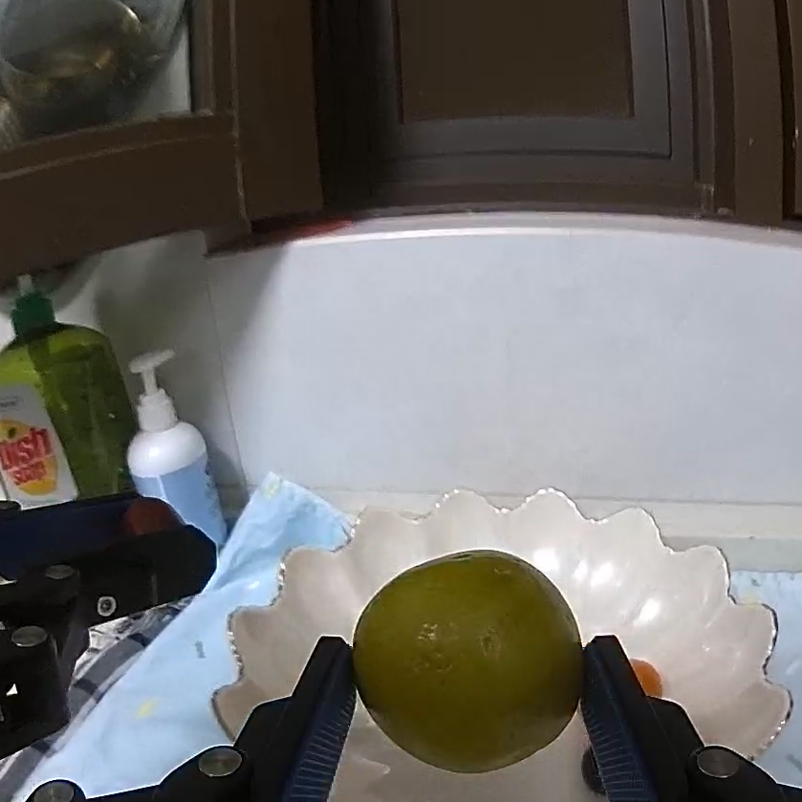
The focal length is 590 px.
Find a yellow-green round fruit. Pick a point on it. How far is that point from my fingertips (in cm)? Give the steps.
Where the fingertips would meet: pixel (472, 651), depth ≈ 12.9 cm
Yellow-green round fruit: pixel (466, 649), depth ≈ 10.3 cm
Forward = object depth − fingertip depth = 10.3 − 12.9 = -2.6 cm
Right of the fingertips ≈ -0.1 cm
Down from the fingertips ≈ -0.8 cm
Straight-line distance = √(forward² + right² + down²) = √((-2.6)² + (-0.1)² + (-0.8)²) = 2.7 cm
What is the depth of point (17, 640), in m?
0.077
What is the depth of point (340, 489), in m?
0.445
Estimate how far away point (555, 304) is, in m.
0.355
